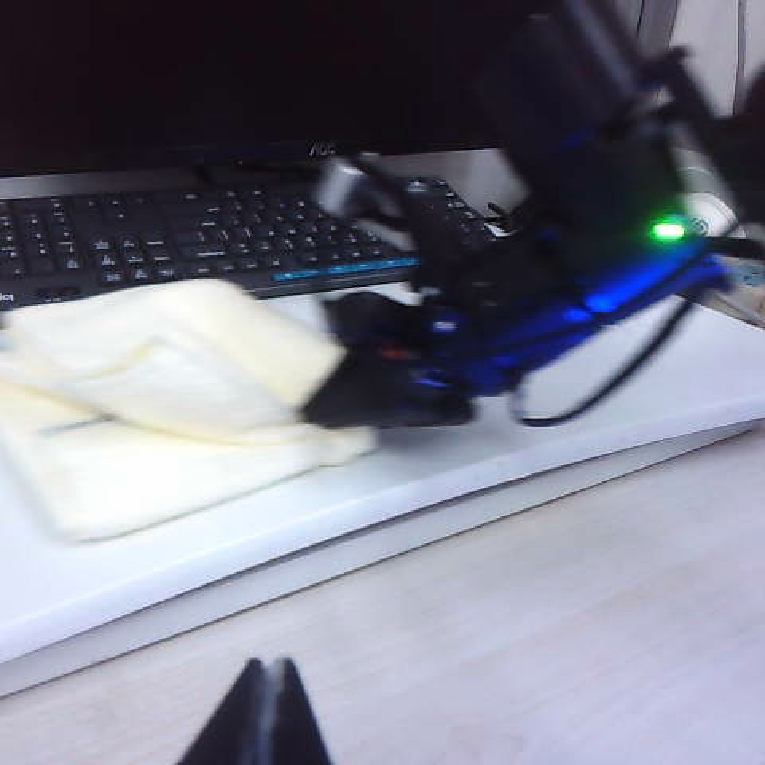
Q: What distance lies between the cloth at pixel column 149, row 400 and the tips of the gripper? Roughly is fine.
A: Roughly 10 inches.
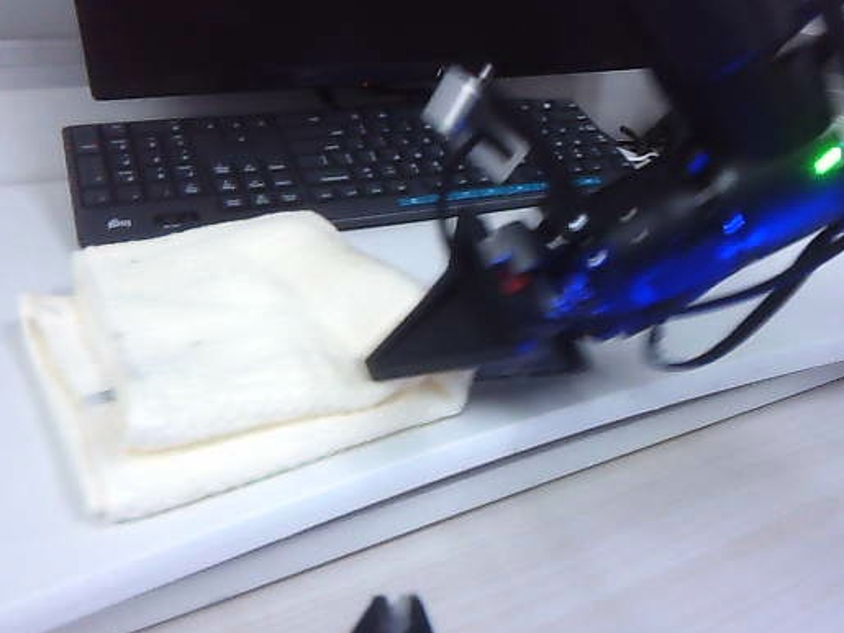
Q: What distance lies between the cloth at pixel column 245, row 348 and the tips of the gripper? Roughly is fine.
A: Roughly 10 inches.
